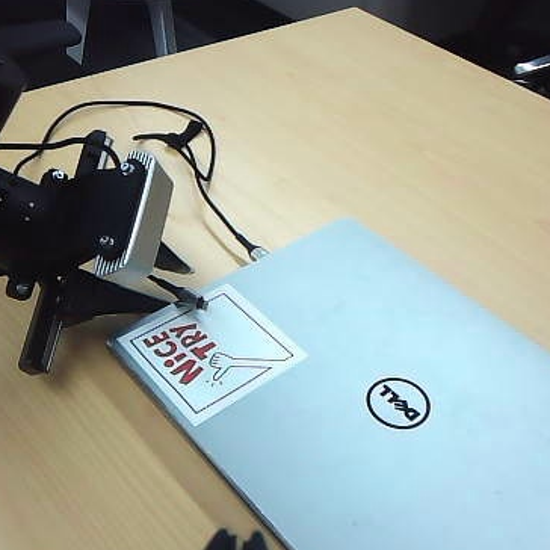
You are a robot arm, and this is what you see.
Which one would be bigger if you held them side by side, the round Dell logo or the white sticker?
the white sticker
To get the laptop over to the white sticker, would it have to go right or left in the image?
left
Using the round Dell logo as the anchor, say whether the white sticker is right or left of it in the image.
left
